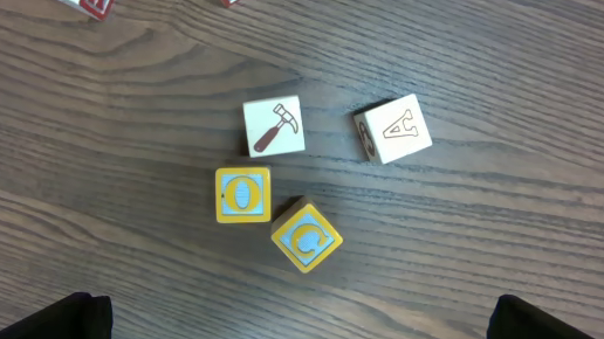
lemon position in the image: Not in this picture
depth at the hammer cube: 8.0 inches
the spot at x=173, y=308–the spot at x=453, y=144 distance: 8.1 inches
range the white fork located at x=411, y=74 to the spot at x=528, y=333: Not in the image
